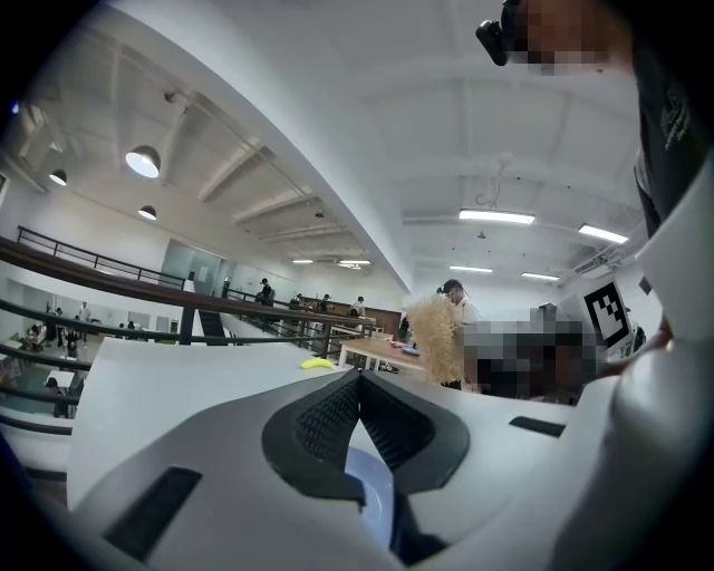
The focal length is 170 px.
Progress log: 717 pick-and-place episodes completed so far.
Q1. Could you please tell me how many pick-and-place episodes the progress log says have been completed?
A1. The log says 717 episodes have been completed.

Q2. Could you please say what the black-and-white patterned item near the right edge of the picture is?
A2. A square fiducial marker

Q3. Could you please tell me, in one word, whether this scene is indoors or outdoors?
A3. Indoors

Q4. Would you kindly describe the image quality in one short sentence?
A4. The image has strong fisheye distortion, with dark corners and some pixelated patches.

Q5. What is the true 3D distance from the point at pixel [437, 338] to the surface at [338, 231]? Answer in a sentence.
A5. Going straight from the point at pixel [437, 338] to the surface at [338, 231] covers 5.15 m.

